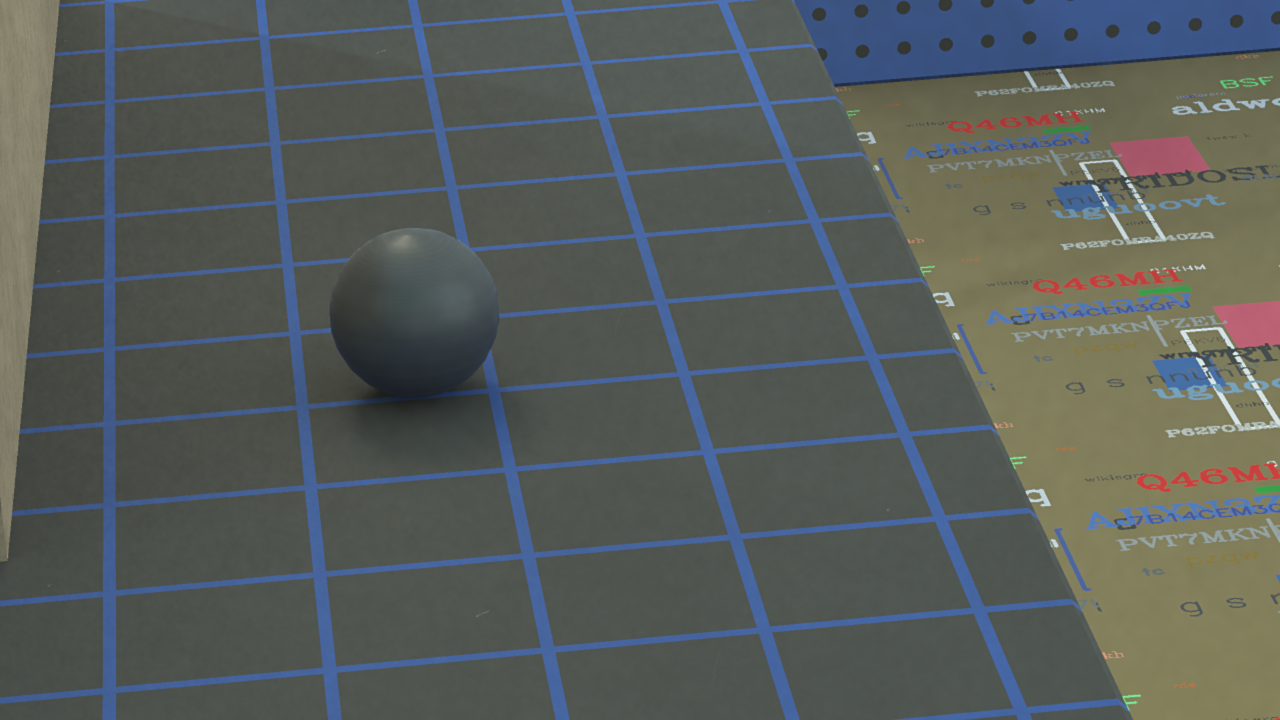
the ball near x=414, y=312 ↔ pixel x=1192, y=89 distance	82 inches.
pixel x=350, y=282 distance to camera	39 inches.
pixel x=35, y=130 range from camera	44 inches.
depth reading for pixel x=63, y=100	47 inches.
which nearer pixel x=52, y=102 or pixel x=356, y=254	Pixel x=356, y=254.
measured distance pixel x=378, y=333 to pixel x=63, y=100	10 inches.
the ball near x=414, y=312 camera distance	38 inches.
